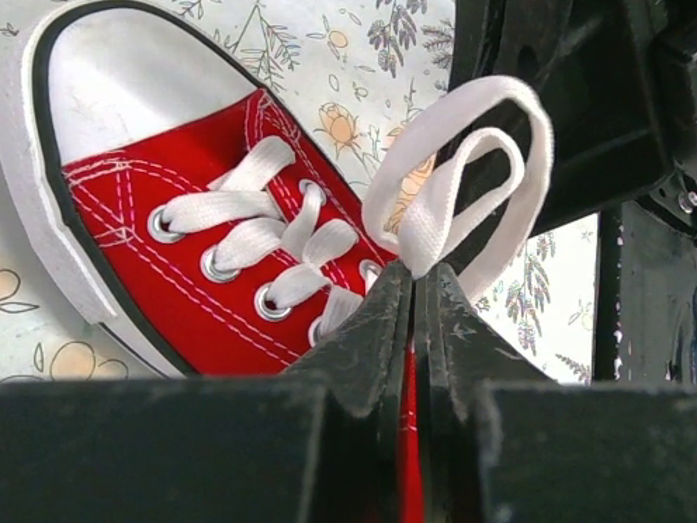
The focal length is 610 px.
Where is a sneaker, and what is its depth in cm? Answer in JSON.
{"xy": [197, 221], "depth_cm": 15.0}
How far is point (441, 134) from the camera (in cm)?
13.4
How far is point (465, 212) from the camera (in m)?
0.150
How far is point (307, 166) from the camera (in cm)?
18.9
